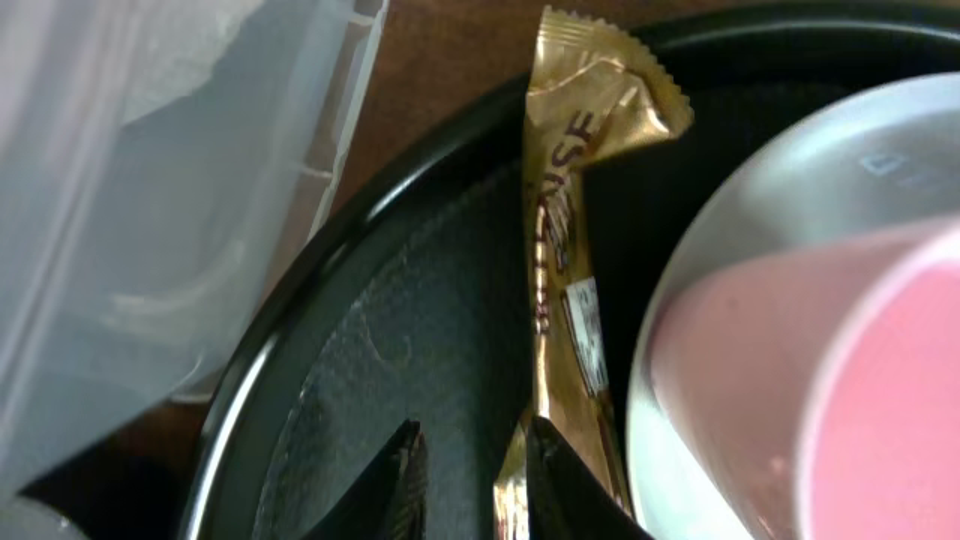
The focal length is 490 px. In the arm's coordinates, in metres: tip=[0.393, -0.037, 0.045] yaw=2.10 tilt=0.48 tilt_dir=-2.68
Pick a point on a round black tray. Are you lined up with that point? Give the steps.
Round black tray: at (384, 342)
Going straight down, the gripper lands at: (472, 387)
Offset right in the picture ≈ -0.026 m
Offset up in the picture ≈ 0.013 m
Picture right, in the arm's axes = (cos(yaw), sin(yaw)) = (cos(2.10), sin(2.10)) = (-0.505, 0.863)
Picture up, in the arm's axes = (-sin(yaw), cos(yaw)) = (-0.863, -0.505)
Move = offset right * picture right + offset up * picture up = -0.026 * (-0.505, 0.863) + 0.013 * (-0.863, -0.505) = (0.002, -0.029) m
Goal = tip + move = (0.393, -0.037) + (0.002, -0.029) = (0.395, -0.066) m
Distance to move = sqrt(0.002^2 + (-0.029)^2) = 0.029 m
Lined up (within 0.02 m)? 0.029 >= 0.02, so no
